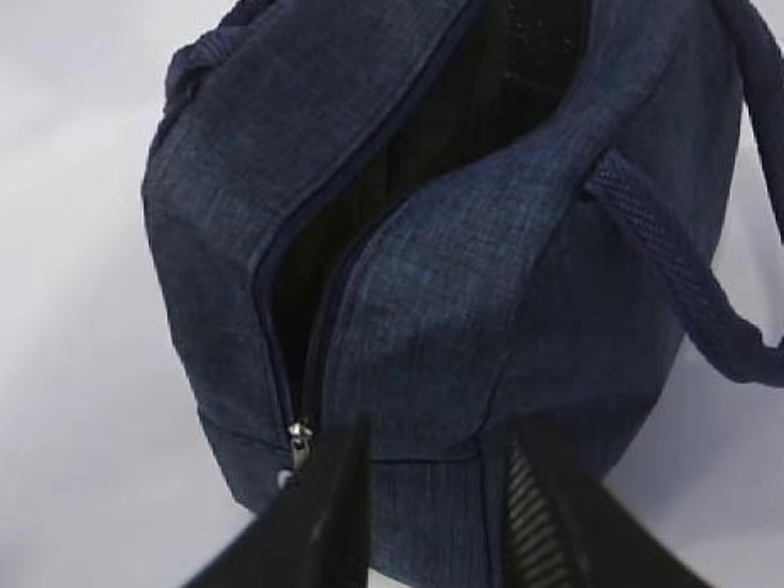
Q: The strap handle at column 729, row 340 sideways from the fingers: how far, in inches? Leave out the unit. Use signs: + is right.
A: 3
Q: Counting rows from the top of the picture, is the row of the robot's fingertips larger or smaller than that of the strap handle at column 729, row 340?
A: larger
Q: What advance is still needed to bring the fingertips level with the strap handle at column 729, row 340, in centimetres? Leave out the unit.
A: 10
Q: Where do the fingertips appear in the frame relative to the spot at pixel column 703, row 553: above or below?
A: above
